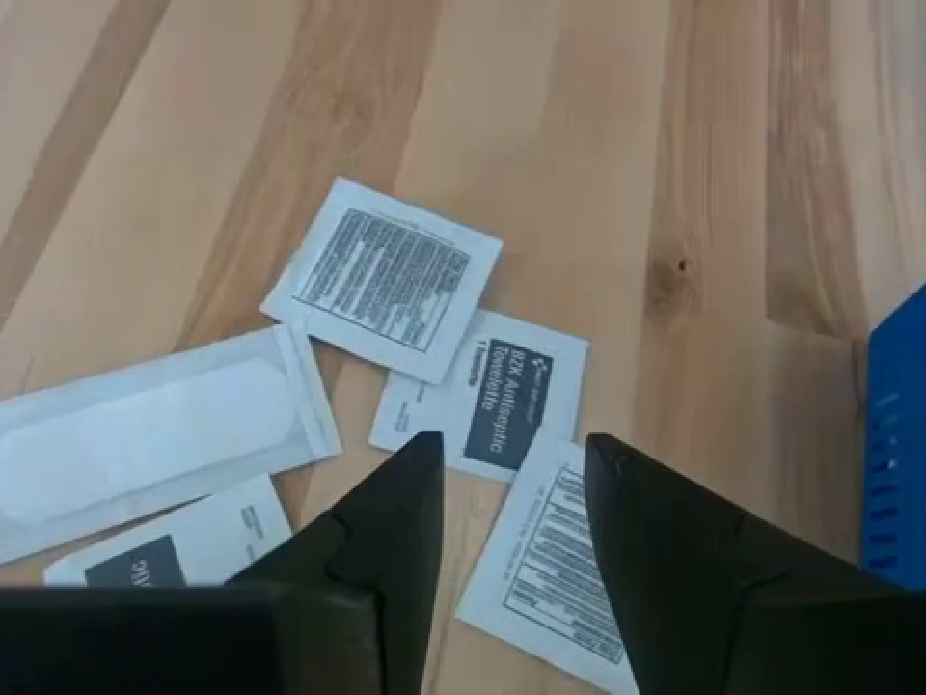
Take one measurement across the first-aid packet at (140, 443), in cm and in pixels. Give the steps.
True span ≈ 3.8 cm
Edges: (120, 371), (159, 508)
Span in the image = √((159 - 120)² + (508 - 371)²) = 142 px
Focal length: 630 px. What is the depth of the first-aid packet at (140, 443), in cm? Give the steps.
Depth = focal length · true span / span in the image = 630 · 3.8 / 142 = 16.9 cm
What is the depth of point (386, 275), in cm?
19.0
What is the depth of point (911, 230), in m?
0.24
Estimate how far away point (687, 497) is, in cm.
7.9
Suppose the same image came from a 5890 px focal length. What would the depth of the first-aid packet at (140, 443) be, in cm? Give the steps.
Depth = focal length · true span / span in the image = 5890 · 3.8 / 142 = 157.6 cm
